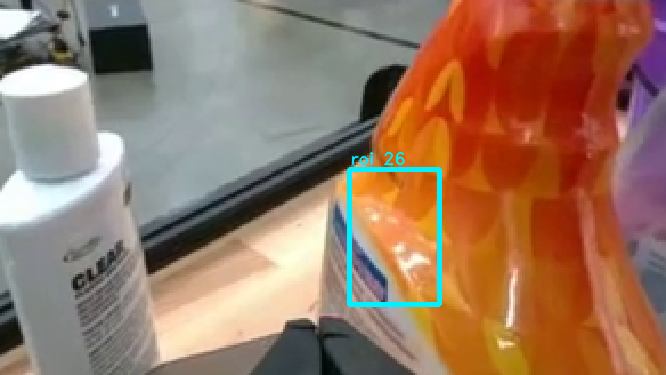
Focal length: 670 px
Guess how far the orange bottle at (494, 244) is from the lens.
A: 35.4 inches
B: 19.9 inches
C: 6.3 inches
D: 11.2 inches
C

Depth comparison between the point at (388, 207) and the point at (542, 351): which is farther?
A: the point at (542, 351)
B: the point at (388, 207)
B

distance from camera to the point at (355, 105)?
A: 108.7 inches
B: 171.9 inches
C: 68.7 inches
A

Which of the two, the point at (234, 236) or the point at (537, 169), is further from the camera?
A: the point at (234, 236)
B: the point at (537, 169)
A

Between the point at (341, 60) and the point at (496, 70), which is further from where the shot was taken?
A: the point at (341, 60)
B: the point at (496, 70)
A

